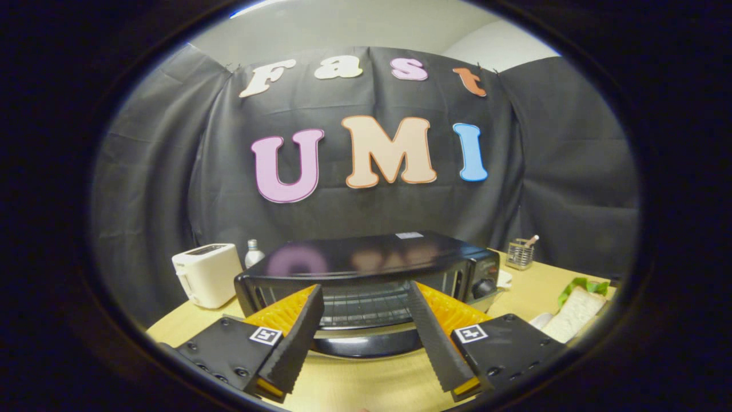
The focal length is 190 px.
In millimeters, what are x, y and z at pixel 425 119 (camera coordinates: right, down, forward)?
(239, -464, 687)

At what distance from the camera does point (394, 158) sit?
671 millimetres

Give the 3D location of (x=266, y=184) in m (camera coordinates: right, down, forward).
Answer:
(-0.384, -0.123, 0.615)

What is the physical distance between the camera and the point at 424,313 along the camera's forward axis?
10.1 cm

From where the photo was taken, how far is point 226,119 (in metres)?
0.562

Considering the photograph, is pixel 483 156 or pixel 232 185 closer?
pixel 232 185

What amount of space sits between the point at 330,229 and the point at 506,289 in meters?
0.603

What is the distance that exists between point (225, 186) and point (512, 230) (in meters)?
1.401

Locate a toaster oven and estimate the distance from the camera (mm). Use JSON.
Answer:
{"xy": [372, 269], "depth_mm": 179}

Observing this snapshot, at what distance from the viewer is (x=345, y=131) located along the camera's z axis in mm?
644

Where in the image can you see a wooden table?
(532,289)

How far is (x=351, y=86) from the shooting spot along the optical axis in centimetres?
64.1

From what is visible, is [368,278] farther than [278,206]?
No

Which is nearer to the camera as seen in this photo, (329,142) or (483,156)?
(329,142)

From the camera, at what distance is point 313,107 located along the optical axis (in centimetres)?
62.4

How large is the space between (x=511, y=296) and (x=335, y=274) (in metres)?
0.432

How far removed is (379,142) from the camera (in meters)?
0.659

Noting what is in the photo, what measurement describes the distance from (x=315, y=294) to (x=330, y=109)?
75.7 centimetres

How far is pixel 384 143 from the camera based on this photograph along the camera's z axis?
662 millimetres
